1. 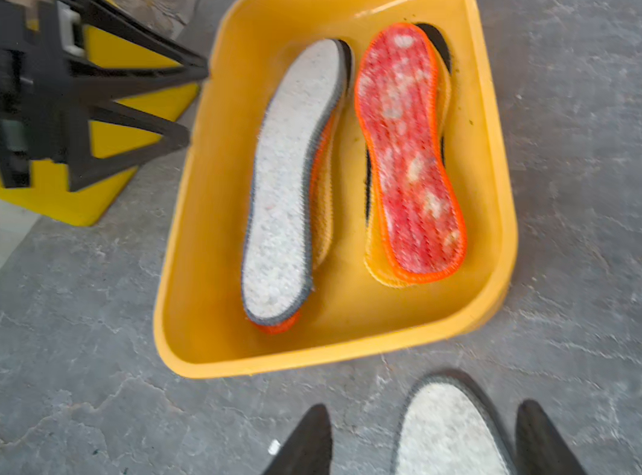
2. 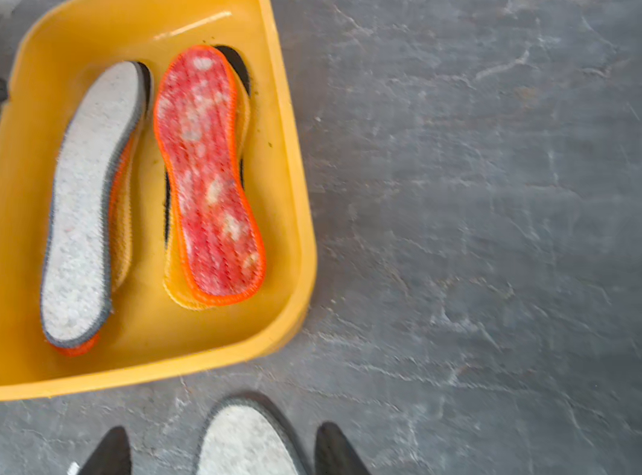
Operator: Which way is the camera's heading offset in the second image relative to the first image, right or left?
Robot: right
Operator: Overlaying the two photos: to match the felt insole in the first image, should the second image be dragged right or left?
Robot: right
